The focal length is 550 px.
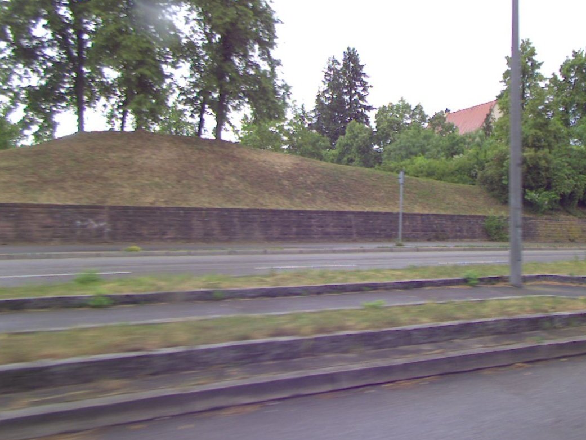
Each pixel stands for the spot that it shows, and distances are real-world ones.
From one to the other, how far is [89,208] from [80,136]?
8180 mm

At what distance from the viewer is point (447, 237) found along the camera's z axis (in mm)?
25527

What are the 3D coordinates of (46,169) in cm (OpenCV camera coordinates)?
(-913, -180, 2136)

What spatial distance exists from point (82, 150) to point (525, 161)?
2225cm

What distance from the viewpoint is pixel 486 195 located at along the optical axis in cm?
2995

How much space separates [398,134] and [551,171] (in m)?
12.6

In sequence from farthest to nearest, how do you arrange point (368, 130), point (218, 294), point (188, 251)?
point (368, 130), point (188, 251), point (218, 294)

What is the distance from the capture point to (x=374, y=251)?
18938 millimetres

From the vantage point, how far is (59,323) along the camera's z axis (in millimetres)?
6750

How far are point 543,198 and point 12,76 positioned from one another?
28.2 metres

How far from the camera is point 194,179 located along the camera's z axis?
76.6 feet

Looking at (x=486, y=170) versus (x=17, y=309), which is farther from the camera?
(x=486, y=170)

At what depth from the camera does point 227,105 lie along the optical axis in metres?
32.1

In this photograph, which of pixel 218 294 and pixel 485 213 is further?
pixel 485 213

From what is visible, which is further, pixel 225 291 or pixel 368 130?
pixel 368 130

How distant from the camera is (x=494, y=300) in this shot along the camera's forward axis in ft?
24.8

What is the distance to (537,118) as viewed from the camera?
30.6 m

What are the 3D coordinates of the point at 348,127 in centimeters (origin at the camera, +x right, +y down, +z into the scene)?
(648, -1034, 6411)

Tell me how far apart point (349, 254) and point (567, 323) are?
11.6m

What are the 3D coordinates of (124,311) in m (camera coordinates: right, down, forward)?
(-2.15, 1.14, 7.30)

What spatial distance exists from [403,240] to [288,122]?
18171 mm

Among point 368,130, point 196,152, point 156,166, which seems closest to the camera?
point 156,166

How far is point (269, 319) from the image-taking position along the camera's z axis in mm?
6163
